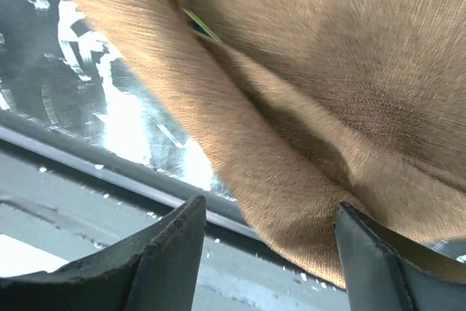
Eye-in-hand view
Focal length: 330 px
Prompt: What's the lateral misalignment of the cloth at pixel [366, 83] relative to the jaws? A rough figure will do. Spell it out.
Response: Right: four centimetres.

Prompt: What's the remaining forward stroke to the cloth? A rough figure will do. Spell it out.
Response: Three centimetres.

